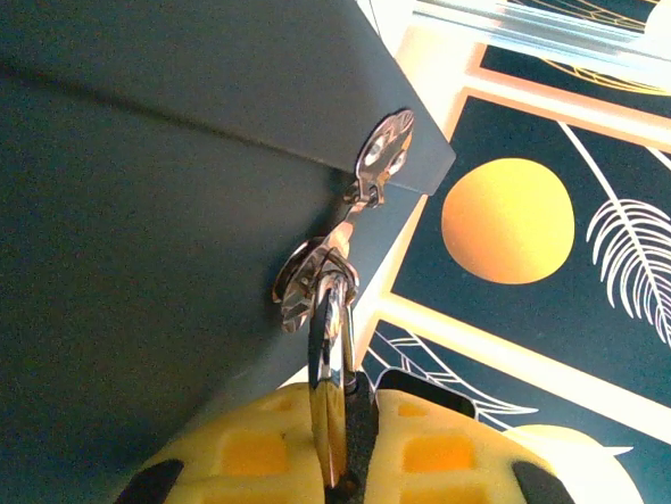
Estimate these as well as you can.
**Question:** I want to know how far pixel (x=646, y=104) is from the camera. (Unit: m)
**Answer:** around 0.598 meters

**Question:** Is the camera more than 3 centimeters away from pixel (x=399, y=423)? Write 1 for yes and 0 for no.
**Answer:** 1

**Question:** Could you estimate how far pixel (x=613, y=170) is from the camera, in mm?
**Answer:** around 604 millimeters

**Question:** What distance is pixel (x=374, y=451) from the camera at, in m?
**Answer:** around 0.067 meters

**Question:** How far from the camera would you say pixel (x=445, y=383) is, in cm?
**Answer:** around 64.4 centimeters

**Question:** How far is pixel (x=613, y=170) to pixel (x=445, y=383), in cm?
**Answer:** around 37.1 centimeters

